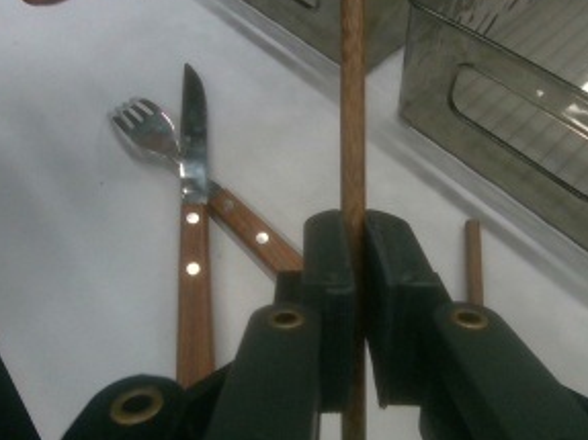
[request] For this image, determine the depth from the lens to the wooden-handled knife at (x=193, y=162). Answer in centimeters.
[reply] 24.3
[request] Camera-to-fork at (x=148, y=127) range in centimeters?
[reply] 25.2
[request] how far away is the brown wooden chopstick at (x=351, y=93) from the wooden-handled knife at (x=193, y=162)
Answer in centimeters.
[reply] 16.8
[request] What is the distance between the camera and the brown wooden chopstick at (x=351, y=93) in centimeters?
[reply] 8.9
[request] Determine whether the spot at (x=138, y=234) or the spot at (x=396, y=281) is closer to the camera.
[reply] spot at (x=396, y=281)
